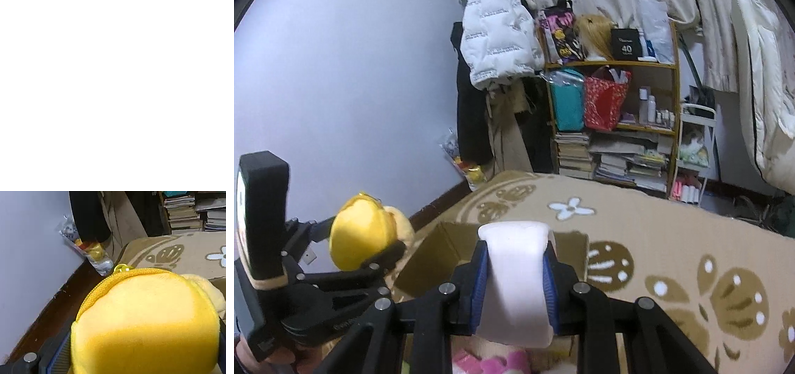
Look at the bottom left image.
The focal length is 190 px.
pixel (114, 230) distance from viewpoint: 1.170 meters
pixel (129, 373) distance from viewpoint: 0.081 meters
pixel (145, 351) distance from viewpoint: 0.082 meters
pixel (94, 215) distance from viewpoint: 1.052 meters
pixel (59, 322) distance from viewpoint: 1.251 meters
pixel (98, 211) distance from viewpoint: 1.054 meters
